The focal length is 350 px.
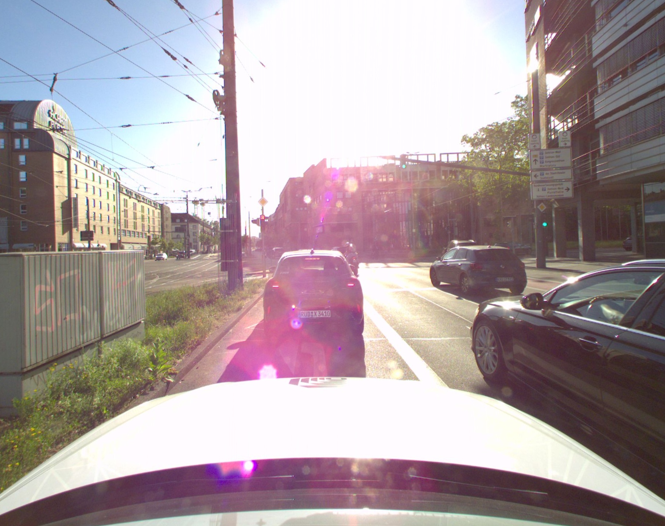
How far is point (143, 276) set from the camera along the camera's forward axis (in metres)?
5.45

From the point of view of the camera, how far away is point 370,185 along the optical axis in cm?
7447

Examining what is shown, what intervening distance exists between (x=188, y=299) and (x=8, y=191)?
2713 inches

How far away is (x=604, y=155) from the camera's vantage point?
19.1 meters

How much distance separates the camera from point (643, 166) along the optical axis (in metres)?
16.5

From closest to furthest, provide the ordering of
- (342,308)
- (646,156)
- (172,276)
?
(342,308) → (646,156) → (172,276)

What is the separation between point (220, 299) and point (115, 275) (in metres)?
4.31

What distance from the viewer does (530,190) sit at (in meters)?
21.1

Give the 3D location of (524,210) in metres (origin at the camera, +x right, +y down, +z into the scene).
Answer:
(29.37, -8.02, 56.04)

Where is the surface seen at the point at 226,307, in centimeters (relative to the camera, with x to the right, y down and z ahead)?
(-260, 106, 848)

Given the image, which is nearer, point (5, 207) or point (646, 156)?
point (646, 156)

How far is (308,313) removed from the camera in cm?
565

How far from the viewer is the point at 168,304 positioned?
9.18 meters

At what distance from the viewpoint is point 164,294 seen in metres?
11.7

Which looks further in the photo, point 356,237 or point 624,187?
point 356,237

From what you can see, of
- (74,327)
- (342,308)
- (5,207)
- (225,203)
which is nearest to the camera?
(74,327)

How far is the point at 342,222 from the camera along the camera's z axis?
246ft

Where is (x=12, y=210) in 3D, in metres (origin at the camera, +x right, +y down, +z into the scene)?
(-54.04, -8.66, 56.06)

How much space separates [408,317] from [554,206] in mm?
27144

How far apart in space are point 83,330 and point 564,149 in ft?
79.6

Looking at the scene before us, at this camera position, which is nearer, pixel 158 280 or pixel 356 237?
pixel 158 280

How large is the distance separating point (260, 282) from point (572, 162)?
62.4ft

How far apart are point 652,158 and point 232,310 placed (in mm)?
19018
